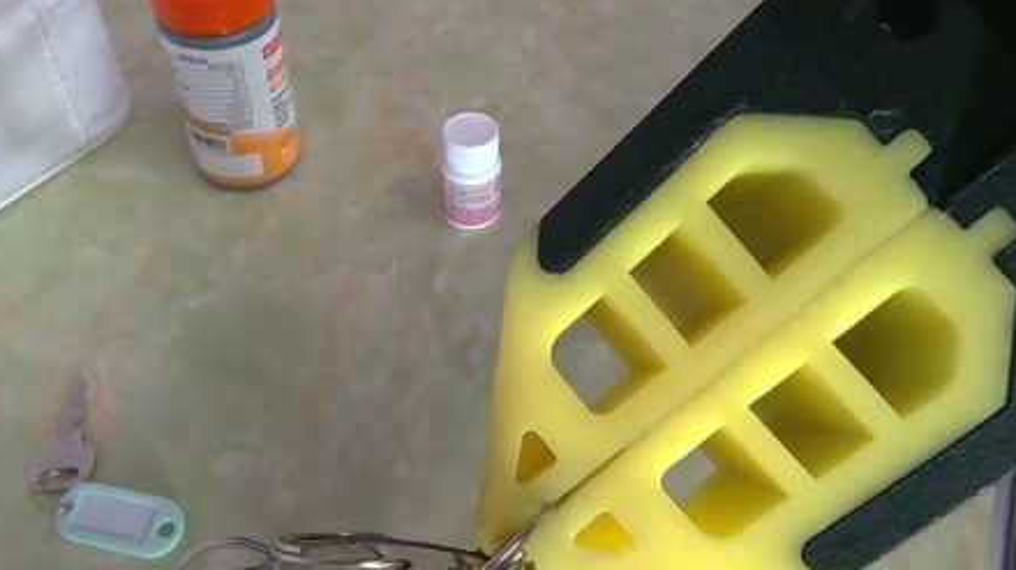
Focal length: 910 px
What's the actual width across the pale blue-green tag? Approx. 23 mm
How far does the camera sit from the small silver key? Approx. 352 mm
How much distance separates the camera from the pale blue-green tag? Approx. 332 mm
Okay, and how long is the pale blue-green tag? Approx. 49 mm
